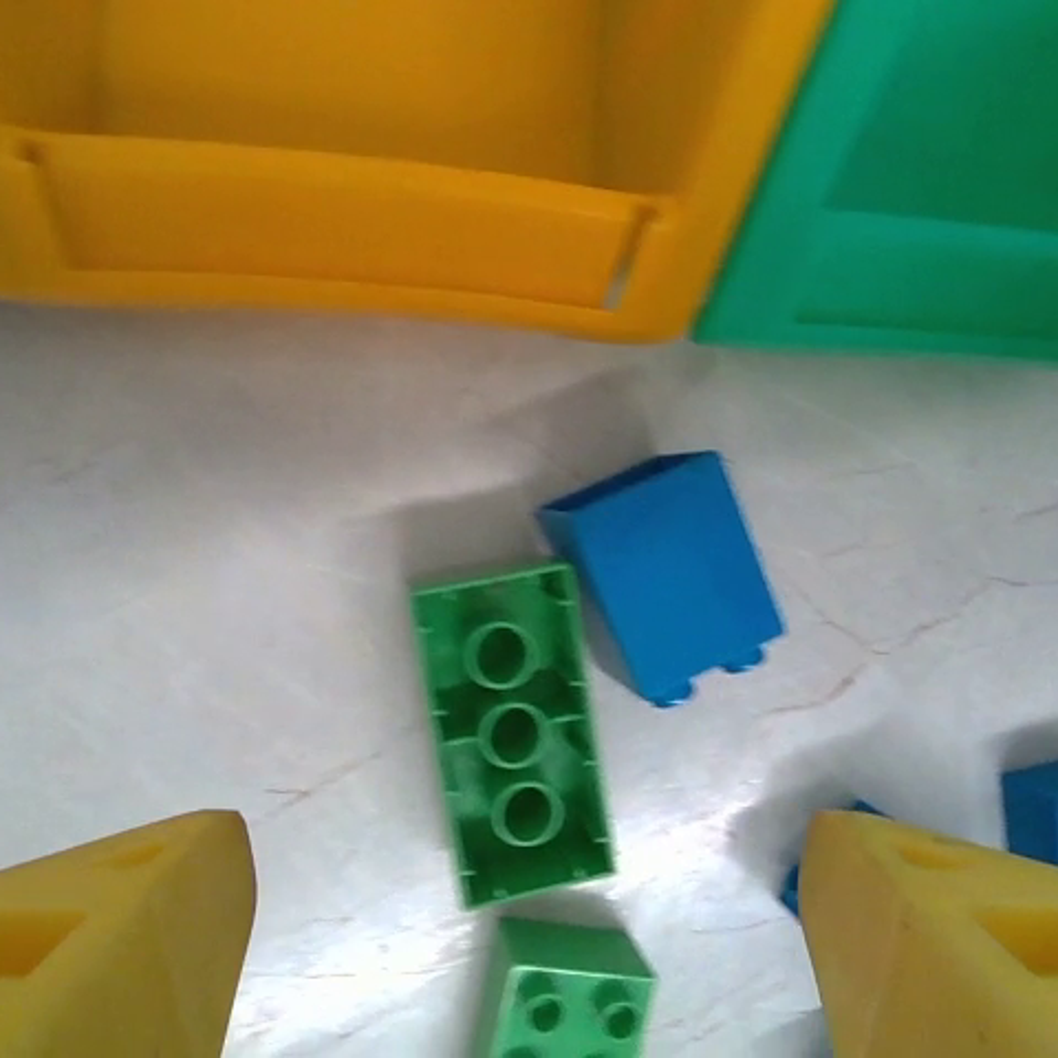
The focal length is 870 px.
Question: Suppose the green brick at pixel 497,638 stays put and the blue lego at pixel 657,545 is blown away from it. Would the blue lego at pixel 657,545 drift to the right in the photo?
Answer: yes

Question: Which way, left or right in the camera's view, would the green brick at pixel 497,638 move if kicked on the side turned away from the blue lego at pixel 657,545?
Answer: right

